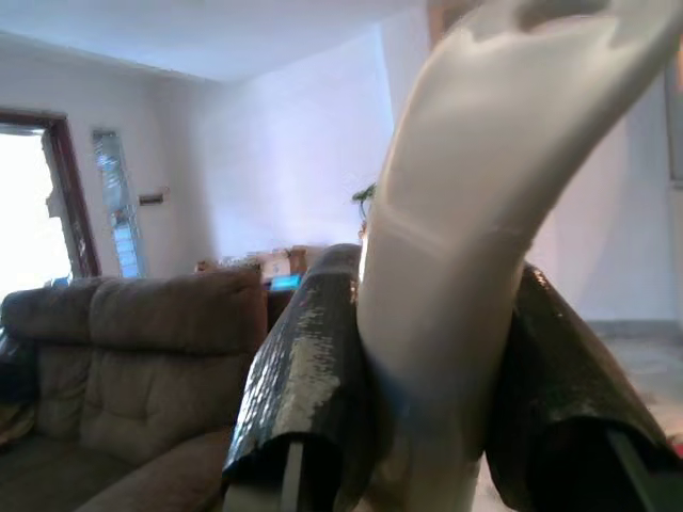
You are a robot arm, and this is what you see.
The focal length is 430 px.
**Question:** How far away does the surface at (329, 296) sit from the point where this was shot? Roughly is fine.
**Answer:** 0.06 m

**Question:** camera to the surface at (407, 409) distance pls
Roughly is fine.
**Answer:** 0.06 m

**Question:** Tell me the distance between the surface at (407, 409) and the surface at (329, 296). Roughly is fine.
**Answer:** 0.02 m

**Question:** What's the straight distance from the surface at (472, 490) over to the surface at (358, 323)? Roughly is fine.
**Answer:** 0.04 m

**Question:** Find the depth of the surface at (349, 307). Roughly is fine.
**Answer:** 0.06 m

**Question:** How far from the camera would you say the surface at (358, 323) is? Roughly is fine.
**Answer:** 0.06 m

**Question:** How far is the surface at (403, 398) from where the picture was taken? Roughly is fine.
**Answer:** 0.06 m

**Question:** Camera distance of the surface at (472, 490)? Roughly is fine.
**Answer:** 0.07 m

